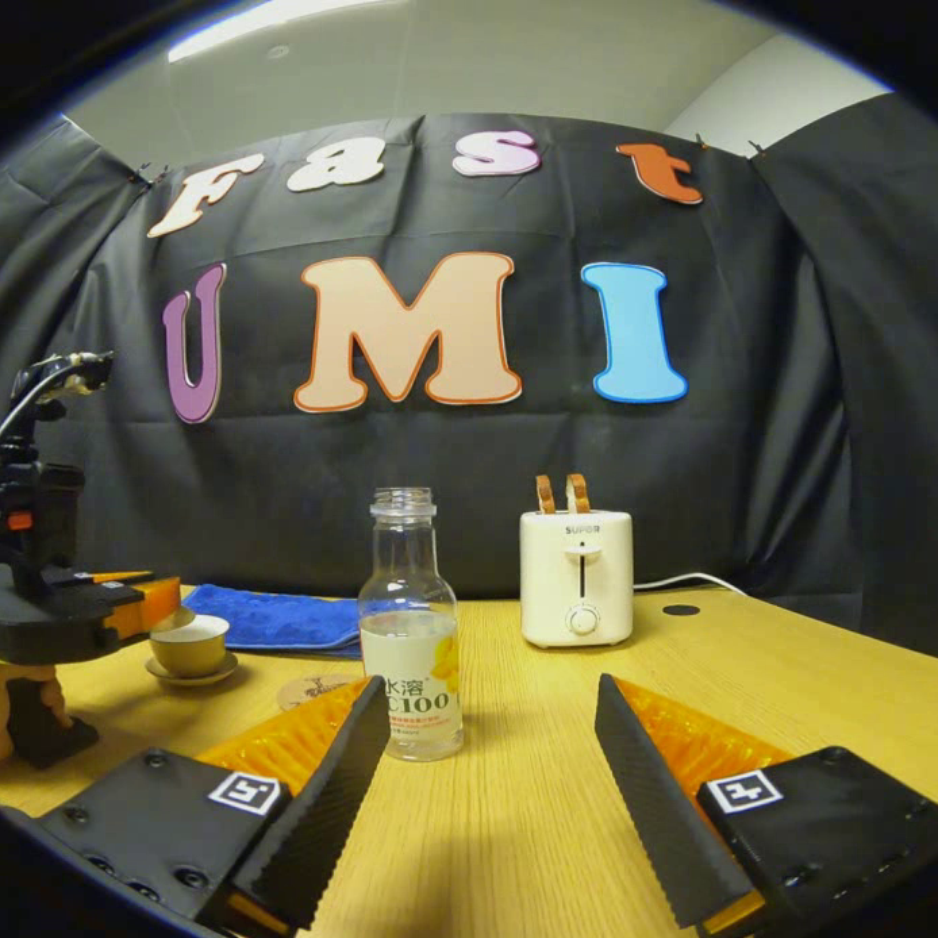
### quick one: does the blue cloth located at [281, 623] move right or left to get to the white toaster?
[a] right
[b] left
[a]

### Across the image, toward the white toaster, which way does the saucer located at [227, 667] need to go? Left or right?
[a] right
[b] left
[a]

### Based on the image, is the white toaster less than 33 centimeters across?
[a] Yes
[b] No
[a]

